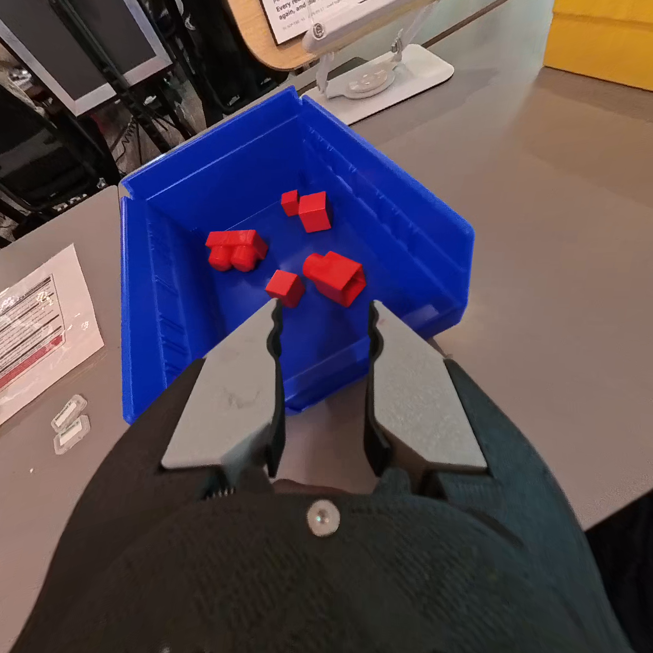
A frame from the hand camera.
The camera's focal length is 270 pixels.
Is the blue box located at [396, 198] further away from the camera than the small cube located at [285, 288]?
Nope.

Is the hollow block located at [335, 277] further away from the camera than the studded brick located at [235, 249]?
Nope.

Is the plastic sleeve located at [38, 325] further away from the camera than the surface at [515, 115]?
Yep.

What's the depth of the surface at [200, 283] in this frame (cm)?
31.9 cm.

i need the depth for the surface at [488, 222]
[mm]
268 mm.

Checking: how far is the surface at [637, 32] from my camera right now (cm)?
27.1 cm.

